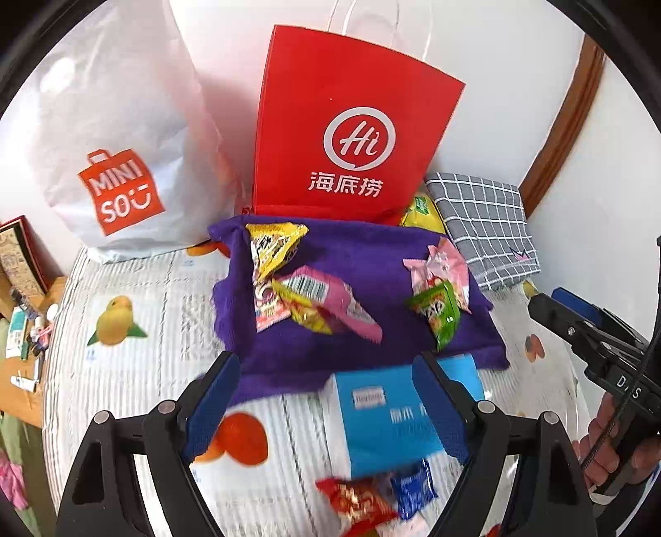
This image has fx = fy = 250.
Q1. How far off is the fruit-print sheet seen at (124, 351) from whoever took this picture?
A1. 0.199 meters

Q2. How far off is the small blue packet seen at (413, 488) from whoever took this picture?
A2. 0.161 meters

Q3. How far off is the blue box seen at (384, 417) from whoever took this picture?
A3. 0.172 meters

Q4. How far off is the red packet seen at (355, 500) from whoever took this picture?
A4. 0.150 meters

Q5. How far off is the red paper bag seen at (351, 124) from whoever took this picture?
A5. 0.231 meters

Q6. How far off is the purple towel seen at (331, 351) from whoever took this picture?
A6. 0.255 meters

